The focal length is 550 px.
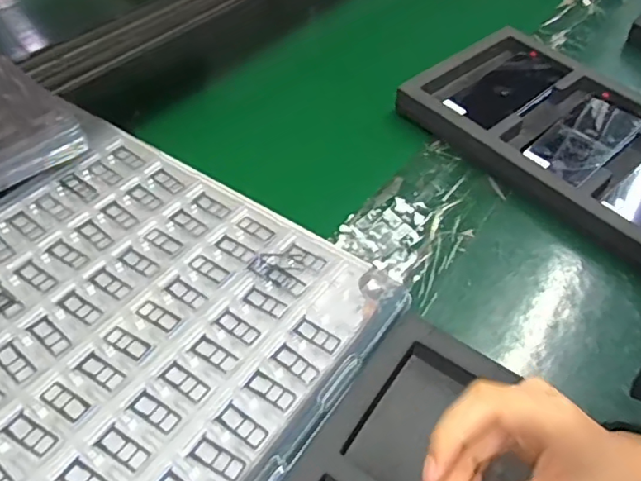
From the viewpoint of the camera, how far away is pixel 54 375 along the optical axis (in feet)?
1.394

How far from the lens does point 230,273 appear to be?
478 mm

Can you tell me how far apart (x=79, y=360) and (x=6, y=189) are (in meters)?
0.209

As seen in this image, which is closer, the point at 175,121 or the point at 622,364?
the point at 622,364

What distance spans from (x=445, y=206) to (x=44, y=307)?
14.35 inches

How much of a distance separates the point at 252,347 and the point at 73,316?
0.472ft

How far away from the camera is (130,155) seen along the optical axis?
1.910 ft

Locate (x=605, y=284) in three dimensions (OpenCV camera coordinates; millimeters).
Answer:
(267, 42, 481)

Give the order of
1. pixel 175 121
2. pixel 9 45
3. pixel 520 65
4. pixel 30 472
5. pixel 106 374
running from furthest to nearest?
pixel 175 121
pixel 9 45
pixel 520 65
pixel 106 374
pixel 30 472

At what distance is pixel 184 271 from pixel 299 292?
9.9cm

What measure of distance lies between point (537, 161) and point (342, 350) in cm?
30.8

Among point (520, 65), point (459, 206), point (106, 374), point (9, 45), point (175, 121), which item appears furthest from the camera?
point (175, 121)

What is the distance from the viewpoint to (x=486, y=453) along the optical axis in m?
0.255

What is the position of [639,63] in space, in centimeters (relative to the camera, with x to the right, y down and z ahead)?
(46.8, -26.0, 73.9)

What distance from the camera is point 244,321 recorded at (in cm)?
44.5

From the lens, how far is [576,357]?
0.439 metres

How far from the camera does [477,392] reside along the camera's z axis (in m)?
0.237

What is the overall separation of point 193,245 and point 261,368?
139 mm

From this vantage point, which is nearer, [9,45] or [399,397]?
[399,397]

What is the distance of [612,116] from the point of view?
2.056ft

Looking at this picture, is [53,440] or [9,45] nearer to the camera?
[53,440]

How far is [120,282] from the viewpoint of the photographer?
479 mm

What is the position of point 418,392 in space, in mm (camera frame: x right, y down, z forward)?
(76, 116, 412)
